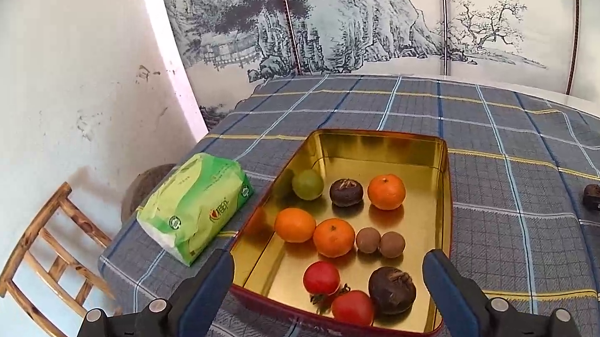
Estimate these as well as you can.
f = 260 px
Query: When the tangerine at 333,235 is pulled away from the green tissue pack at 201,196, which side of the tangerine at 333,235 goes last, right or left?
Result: Left.
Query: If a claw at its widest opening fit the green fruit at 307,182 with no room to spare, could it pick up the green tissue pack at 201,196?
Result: No.
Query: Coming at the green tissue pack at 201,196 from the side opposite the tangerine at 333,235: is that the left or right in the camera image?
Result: Left.
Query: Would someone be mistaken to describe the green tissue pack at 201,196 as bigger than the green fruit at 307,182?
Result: No.
